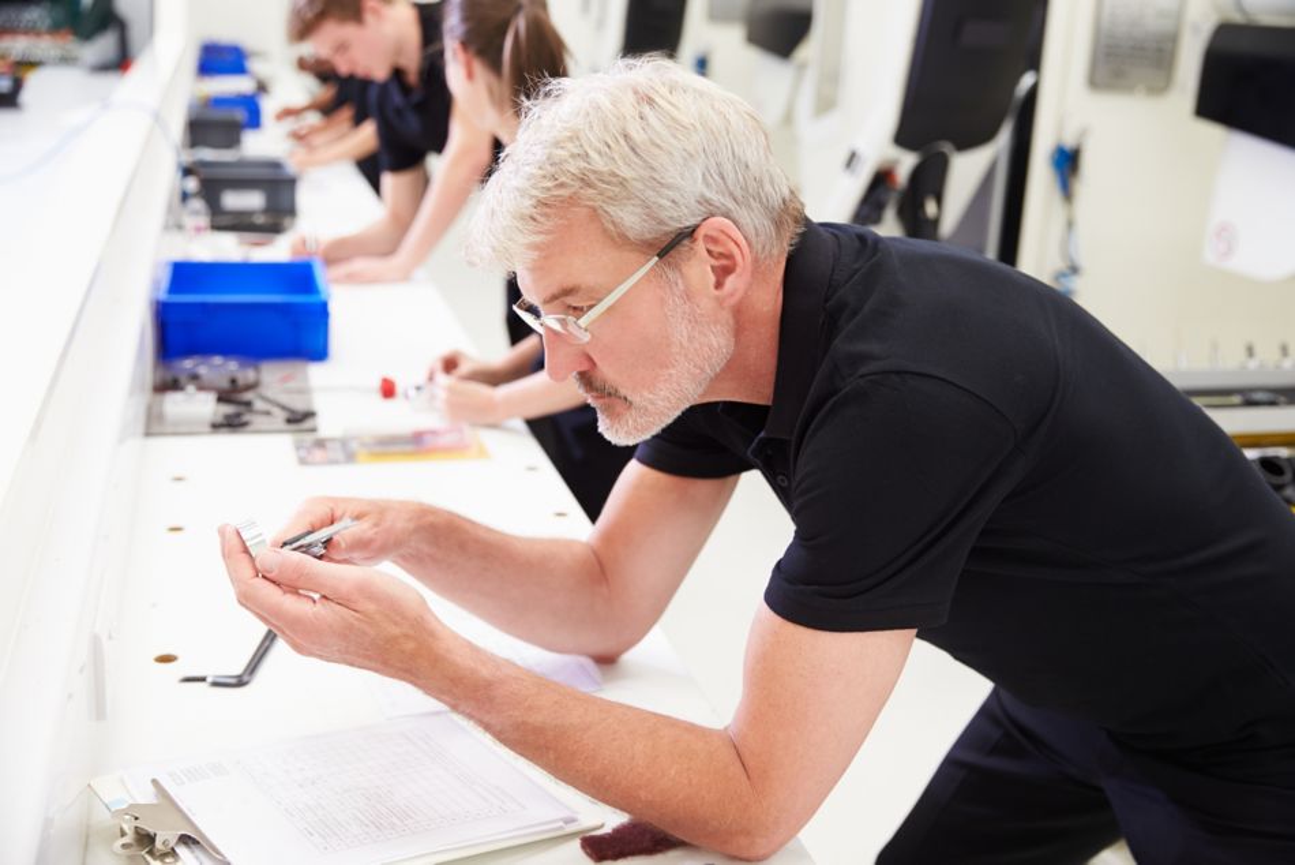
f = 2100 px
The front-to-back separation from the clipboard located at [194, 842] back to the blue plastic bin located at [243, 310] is 0.97 meters.
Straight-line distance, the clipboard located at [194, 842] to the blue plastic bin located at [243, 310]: 1.06 meters.
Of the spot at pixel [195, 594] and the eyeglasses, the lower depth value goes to the eyeglasses.
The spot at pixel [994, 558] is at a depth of 1.43 meters.
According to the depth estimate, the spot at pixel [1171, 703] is 1.50 meters from the camera.
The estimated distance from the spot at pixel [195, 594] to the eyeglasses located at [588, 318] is 0.48 meters.
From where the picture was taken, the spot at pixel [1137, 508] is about 1.41 meters away.
